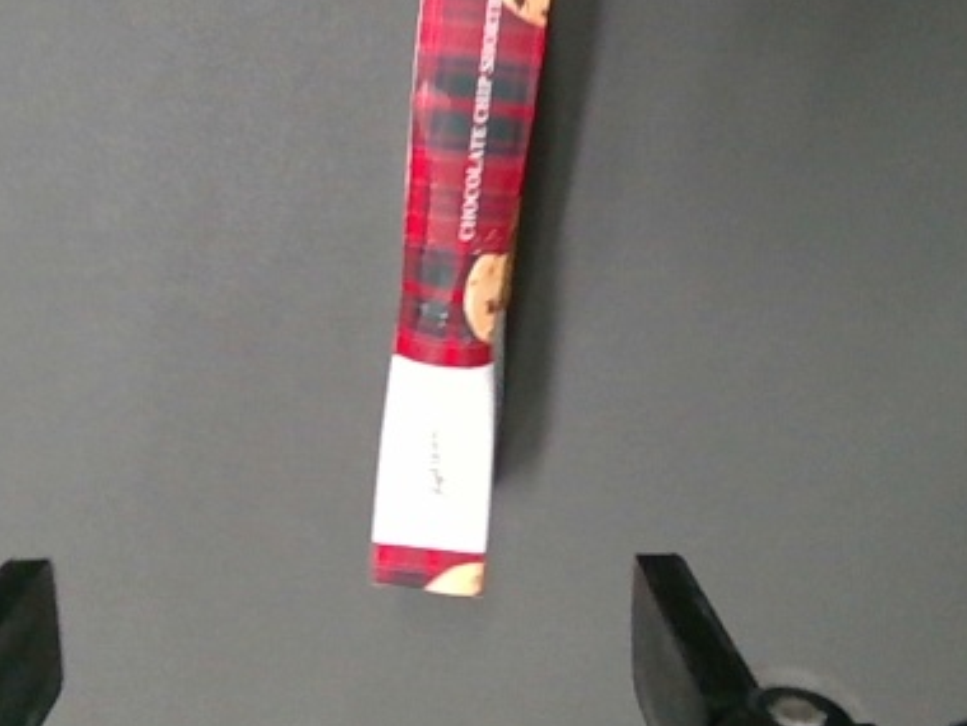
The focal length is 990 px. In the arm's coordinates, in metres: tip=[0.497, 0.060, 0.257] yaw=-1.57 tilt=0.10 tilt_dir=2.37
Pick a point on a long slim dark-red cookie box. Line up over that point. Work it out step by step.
Long slim dark-red cookie box: at (461, 248)
Going straight down, the gripper lands at: (405, 283)
Gap right in the picture ≈ 0.019 m
Gap up in the picture ≈ 0.013 m
Picture right, in the arm's axes = (cos(yaw), sin(yaw)) = (cos(-1.57), sin(-1.57)) = (0.001, -1.000)
Picture up, in the arm's axes = (-sin(yaw), cos(yaw)) = (1.000, 0.001)
Move = gap right × picture right + gap up × picture up = 0.019 × (0.001, -1.000) + 0.013 × (1.000, 0.001) = (0.013, -0.019) m
New position = tip + move = (0.497, 0.060) + (0.013, -0.019) = (0.510, 0.041) m
Distance to move = √(0.013² + (-0.019)²) = 0.023 m
Lined up before the move (within 0.02 m)? 0.023 ≥ 0.02, so no
